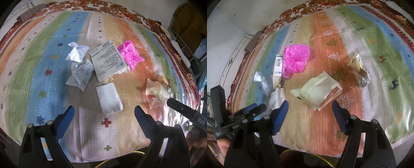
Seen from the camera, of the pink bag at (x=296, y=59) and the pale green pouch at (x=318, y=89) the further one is the pink bag.
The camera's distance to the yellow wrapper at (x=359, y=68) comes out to 146 millimetres.
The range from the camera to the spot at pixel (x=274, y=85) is 238 millimetres.
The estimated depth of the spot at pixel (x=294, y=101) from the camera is 214 millimetres.
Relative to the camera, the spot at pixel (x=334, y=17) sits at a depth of 328 millimetres.
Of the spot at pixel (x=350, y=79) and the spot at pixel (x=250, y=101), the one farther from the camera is the spot at pixel (x=250, y=101).
